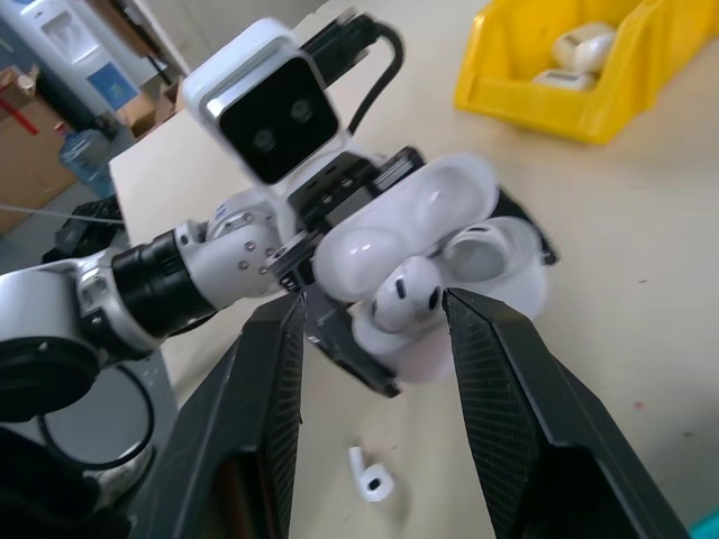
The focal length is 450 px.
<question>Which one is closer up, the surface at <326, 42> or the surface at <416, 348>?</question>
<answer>surface at <416, 348></answer>
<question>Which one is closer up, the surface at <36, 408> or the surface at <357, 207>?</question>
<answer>surface at <357, 207></answer>
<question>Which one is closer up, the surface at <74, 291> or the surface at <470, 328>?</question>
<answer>surface at <470, 328></answer>
